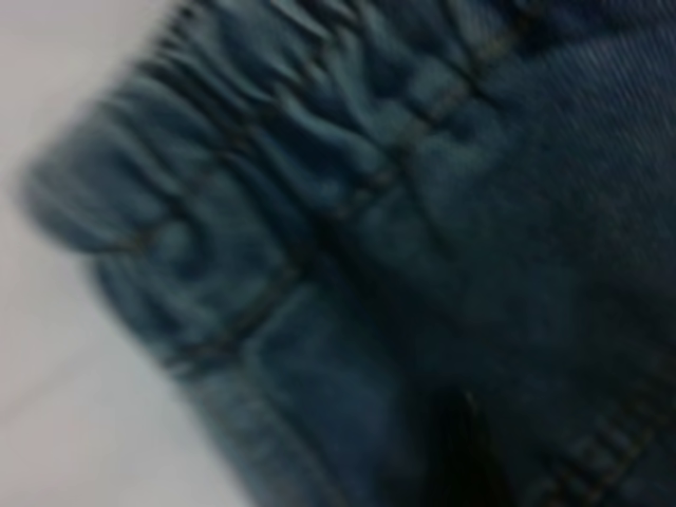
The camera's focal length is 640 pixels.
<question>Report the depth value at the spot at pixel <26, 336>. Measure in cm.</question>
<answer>18.0 cm</answer>
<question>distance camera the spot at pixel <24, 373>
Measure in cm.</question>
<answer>18.1 cm</answer>
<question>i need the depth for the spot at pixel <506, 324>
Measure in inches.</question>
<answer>6.5 in</answer>
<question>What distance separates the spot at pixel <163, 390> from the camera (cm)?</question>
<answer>17.7 cm</answer>
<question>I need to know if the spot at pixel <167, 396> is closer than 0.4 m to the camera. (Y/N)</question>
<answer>Y</answer>
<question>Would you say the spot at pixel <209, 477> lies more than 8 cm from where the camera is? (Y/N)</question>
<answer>Y</answer>
